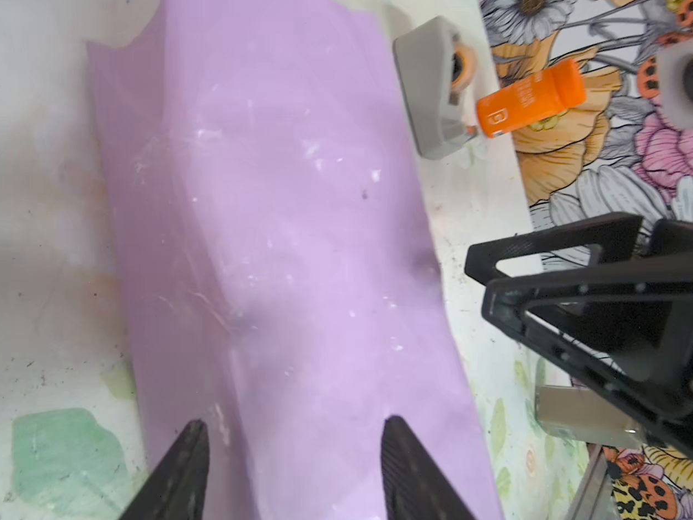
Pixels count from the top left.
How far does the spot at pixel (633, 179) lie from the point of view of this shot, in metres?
0.587

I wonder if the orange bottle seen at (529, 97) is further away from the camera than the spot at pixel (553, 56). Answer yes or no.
No

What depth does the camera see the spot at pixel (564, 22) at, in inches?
24.0

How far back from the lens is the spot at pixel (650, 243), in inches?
7.6

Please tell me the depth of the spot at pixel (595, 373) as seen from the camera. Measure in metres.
0.156

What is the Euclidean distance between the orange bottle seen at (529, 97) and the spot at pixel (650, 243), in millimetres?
337

